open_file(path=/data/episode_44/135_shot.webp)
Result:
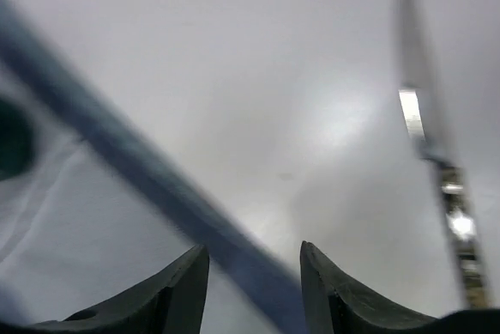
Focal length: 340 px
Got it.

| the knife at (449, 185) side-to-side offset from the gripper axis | 11.9 cm to the right |
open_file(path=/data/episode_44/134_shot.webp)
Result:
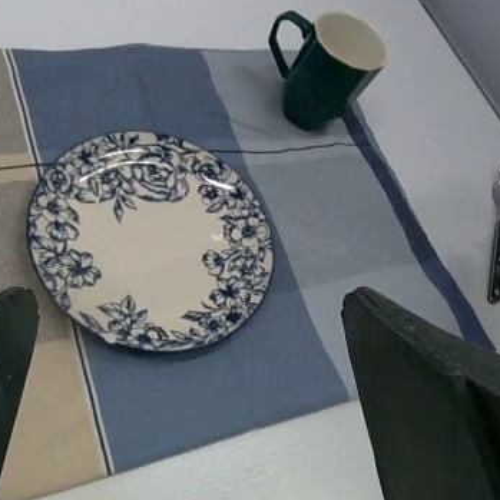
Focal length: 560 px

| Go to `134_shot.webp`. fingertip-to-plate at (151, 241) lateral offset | 4.7 cm to the left |
